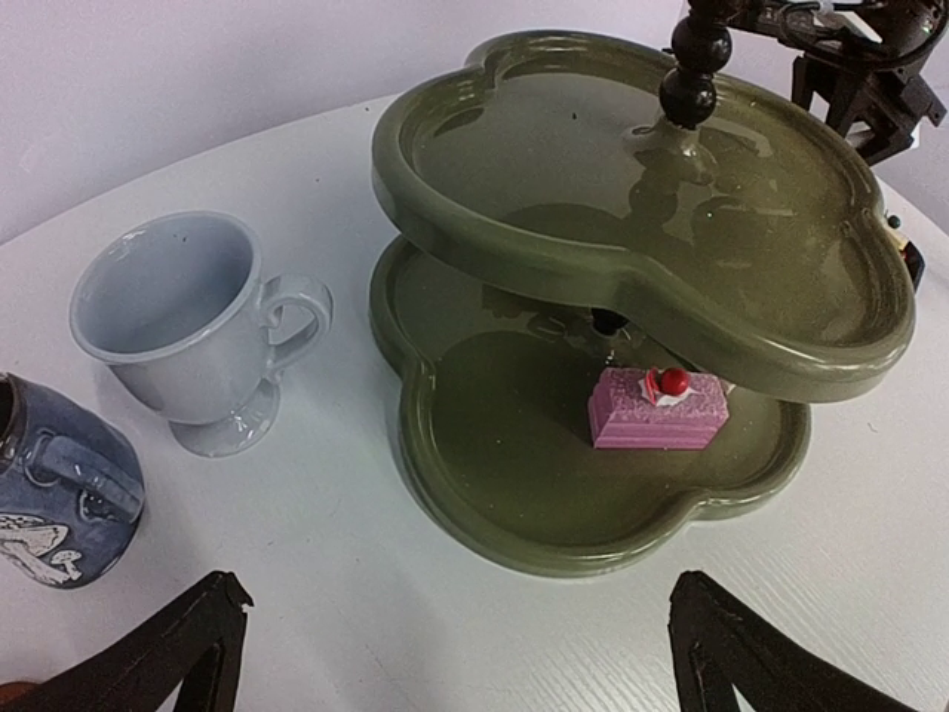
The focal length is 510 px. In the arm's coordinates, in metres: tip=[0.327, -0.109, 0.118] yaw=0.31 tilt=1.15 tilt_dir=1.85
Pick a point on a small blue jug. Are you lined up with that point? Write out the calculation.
Small blue jug: pixel (51, 475)
Spot straight below the gripper: (440, 657)
Error right in the image ≈ -0.160 m
Error up in the image ≈ 0.038 m
Image right, in the arm's axes = (cos(yaw), sin(yaw)) = (cos(0.31), sin(0.31)) = (0.952, 0.305)
Image up, in the arm's axes = (-sin(yaw), cos(yaw)) = (-0.305, 0.952)
Move = error right × image right + error up × image up = -0.160 × (0.952, 0.305) + 0.038 × (-0.305, 0.952) = (-0.164, -0.013) m
Goal = tip + move = (0.327, -0.109) + (-0.164, -0.013) = (0.163, -0.122) m
Length of the move = √((-0.164)² + (-0.013)²) = 0.165 m
Lined up (within 0.02 m)? 0.165 ≥ 0.02, so no
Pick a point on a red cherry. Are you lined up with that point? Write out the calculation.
Red cherry: pixel (675, 381)
Spot straight below the gripper: (440, 657)
Error right in the image ≈ 0.107 m
Error up in the image ≈ 0.114 m
Image right, in the arm's axes = (cos(yaw), sin(yaw)) = (cos(0.31), sin(0.31)) = (0.952, 0.305)
Image up, in the arm's axes = (-sin(yaw), cos(yaw)) = (-0.305, 0.952)
Move = error right × image right + error up × image up = 0.107 × (0.952, 0.305) + 0.114 × (-0.305, 0.952) = (0.067, 0.141) m
Goal = tip + move = (0.327, -0.109) + (0.067, 0.141) = (0.394, 0.032) m
Length of the move = √(0.067² + 0.141²) = 0.156 m
Lined up (within 0.02 m)? 0.156 ≥ 0.02, so no
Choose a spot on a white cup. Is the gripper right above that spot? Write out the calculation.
White cup: pixel (186, 319)
Spot straight below the gripper: (440, 657)
Error right in the image ≈ -0.134 m
Error up in the image ≈ 0.138 m
Image right, in the arm's axes = (cos(yaw), sin(yaw)) = (cos(0.31), sin(0.31)) = (0.952, 0.305)
Image up, in the arm's axes = (-sin(yaw), cos(yaw)) = (-0.305, 0.952)
Move = error right × image right + error up × image up = -0.134 × (0.952, 0.305) + 0.138 × (-0.305, 0.952) = (-0.170, 0.091) m
Goal = tip + move = (0.327, -0.109) + (-0.170, 0.091) = (0.157, -0.018) m
Length of the move = √((-0.170)² + 0.091²) = 0.193 m
Lined up (within 0.02 m)? 0.193 ≥ 0.02, so no
